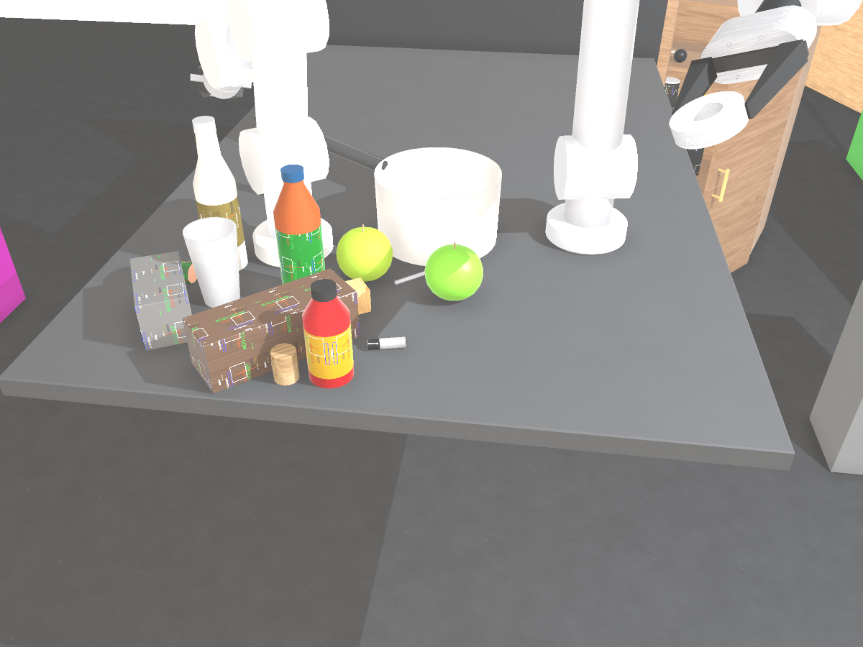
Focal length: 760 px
depth at the surface at x=738, y=166: 237.4 cm.
depth at the box @ x=255, y=329: 92.5 cm.
depth at the bottle @ x=328, y=336: 90.0 cm.
depth at the surface at x=413, y=258: 118.5 cm.
